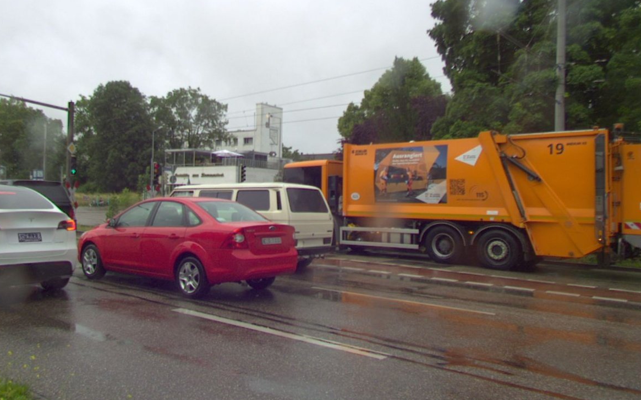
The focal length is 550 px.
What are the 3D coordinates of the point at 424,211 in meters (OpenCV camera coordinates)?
(2.70, 0.29, 15.17)

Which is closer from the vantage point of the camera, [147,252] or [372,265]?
[147,252]

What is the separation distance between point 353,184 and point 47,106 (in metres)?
14.7

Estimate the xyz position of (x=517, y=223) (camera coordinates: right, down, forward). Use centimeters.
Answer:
(471, 54, 1428)

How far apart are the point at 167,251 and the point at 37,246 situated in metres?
2.00

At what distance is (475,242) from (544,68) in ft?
52.5

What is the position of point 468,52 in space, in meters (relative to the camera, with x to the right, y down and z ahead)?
(7.93, -7.87, 31.10)

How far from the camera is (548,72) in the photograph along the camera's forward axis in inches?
1057

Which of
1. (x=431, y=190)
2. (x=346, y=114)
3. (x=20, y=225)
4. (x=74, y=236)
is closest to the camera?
(x=20, y=225)

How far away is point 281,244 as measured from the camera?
321 inches

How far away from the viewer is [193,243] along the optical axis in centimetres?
791

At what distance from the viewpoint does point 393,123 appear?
39.0m

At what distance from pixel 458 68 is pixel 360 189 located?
78.5 feet

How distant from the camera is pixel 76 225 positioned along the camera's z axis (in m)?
7.37

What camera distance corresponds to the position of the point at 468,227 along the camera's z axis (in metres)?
14.5

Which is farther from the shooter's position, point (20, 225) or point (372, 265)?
point (372, 265)

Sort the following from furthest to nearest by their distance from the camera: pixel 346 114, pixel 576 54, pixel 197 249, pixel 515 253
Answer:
pixel 346 114 → pixel 576 54 → pixel 515 253 → pixel 197 249

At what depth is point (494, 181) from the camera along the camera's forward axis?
14150mm

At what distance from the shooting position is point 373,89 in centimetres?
6331

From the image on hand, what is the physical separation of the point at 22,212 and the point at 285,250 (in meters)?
3.67

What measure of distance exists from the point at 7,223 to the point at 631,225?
539 inches

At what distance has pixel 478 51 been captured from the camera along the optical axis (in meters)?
29.7
